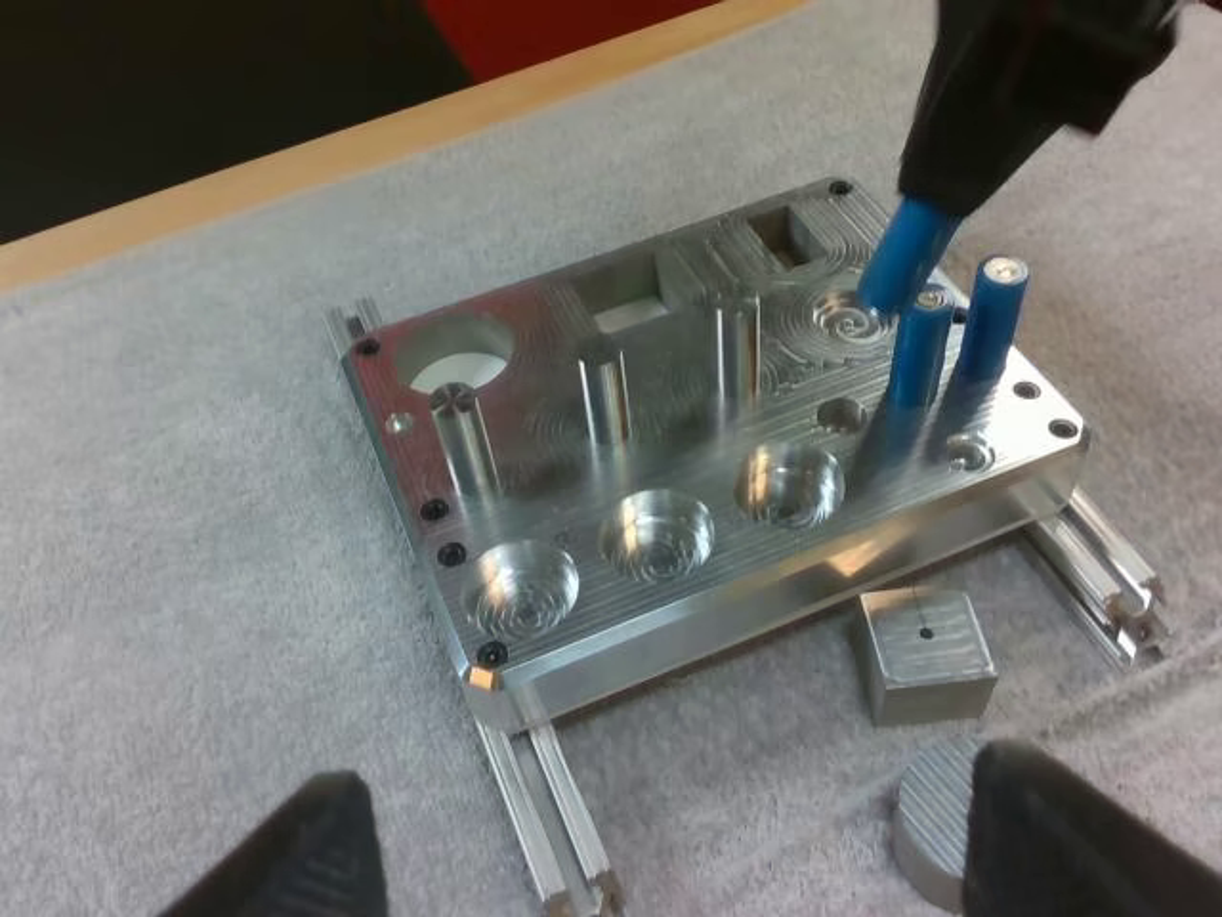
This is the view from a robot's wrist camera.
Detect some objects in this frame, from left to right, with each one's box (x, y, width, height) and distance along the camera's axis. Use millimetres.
1. metal board with holes: [344, 180, 744, 552]; 432 mm
2. silver metal cylinder: [430, 382, 68, 113]; 398 mm
3. silver metal cylinder: [579, 334, 51, 111]; 409 mm
4. silver metal cylinder: [712, 290, 48, 113]; 423 mm
5. silver metal cube: [853, 586, 144, 140]; 406 mm
6. round metal disc: [894, 737, 87, 176]; 369 mm

